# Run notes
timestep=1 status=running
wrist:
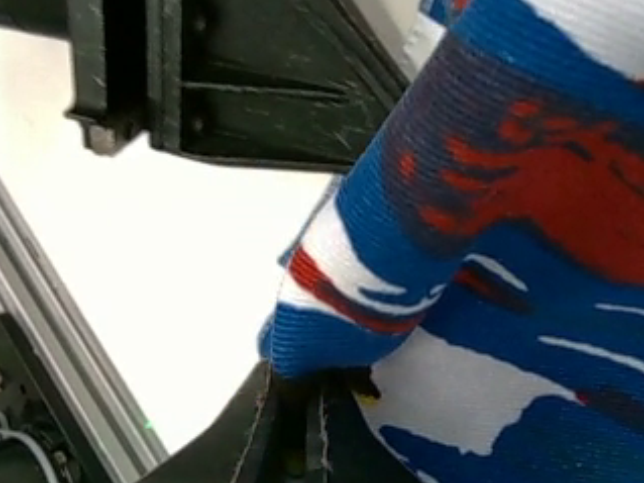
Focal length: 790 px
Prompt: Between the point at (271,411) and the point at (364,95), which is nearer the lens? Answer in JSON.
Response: {"estimate": "point at (271,411)"}

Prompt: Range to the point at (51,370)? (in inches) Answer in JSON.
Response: {"estimate_in": 17.5}

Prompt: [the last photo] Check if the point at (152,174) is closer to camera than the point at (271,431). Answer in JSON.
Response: {"estimate": false}

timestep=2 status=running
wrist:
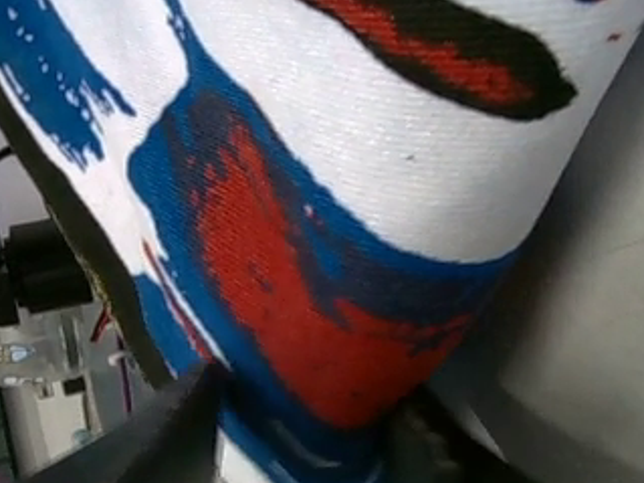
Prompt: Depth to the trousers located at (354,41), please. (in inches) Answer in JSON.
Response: {"estimate_in": 3.6}

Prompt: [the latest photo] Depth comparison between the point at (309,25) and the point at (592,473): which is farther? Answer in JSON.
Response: {"estimate": "point at (592,473)"}

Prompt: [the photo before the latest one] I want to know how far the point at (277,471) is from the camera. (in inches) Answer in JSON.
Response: {"estimate_in": 3.5}

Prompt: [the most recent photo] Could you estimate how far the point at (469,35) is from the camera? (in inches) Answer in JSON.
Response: {"estimate_in": 3.2}

